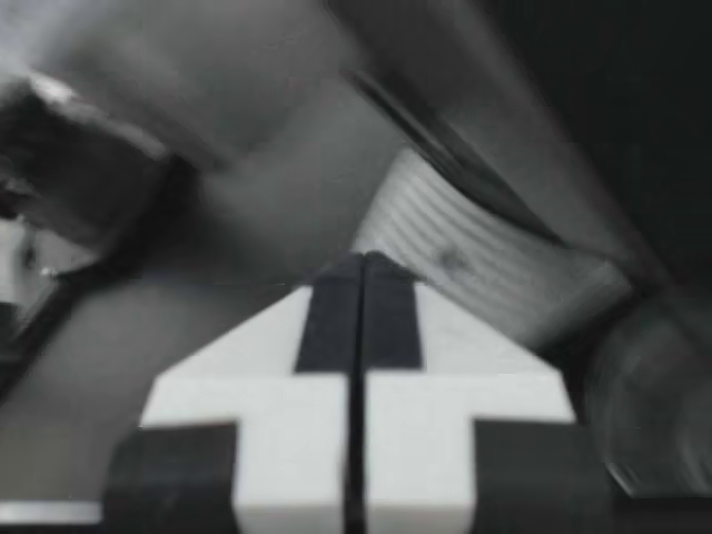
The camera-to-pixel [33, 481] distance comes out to 623 mm.
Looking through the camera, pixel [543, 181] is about 298 mm away.
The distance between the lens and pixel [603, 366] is 348 mm.
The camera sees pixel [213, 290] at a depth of 588 mm.
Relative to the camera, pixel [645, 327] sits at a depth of 340 mm.
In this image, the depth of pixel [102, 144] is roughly 702 mm.
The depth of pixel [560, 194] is 298 mm.
